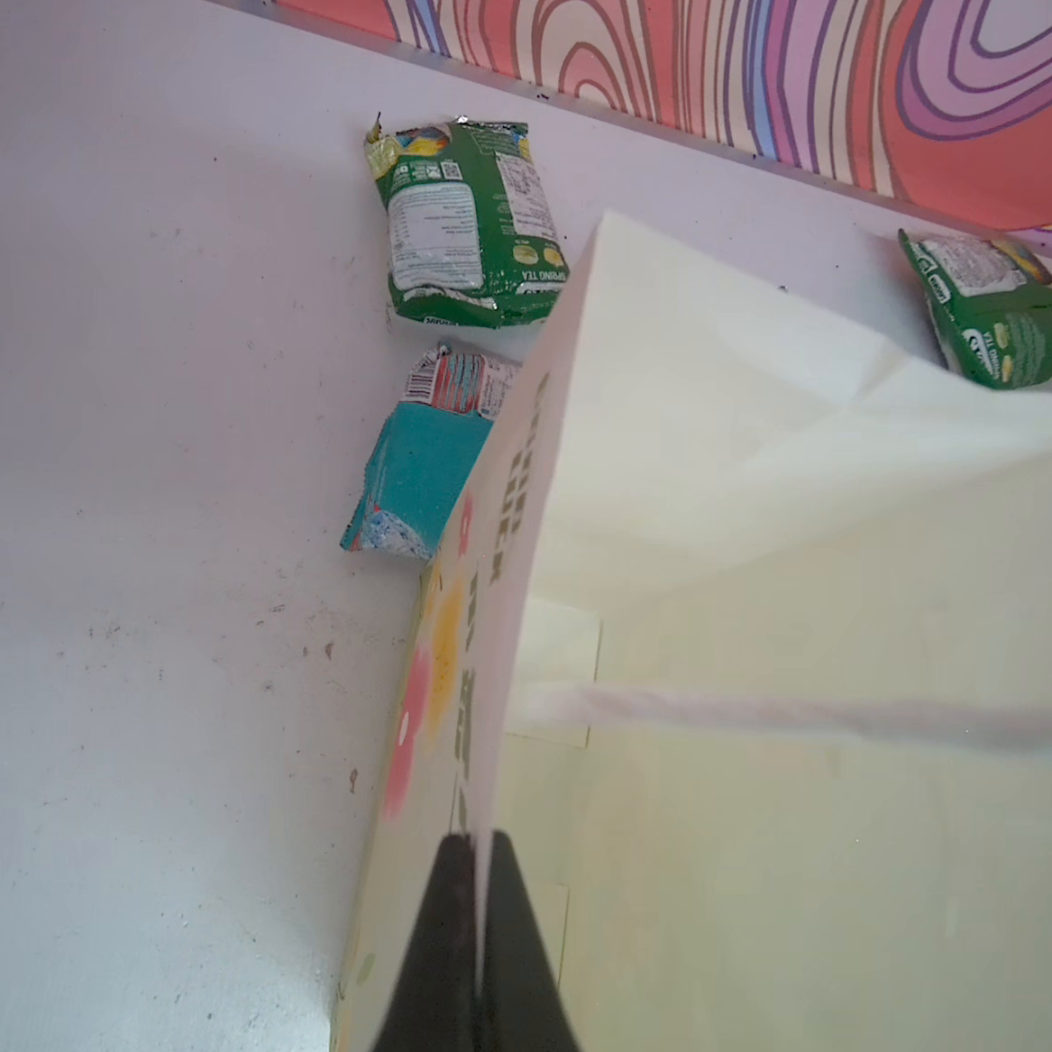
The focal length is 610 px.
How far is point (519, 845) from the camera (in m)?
0.31
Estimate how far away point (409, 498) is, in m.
0.31
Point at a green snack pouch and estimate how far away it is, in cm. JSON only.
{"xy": [478, 260], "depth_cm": 37.5}
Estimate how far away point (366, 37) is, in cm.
46.0
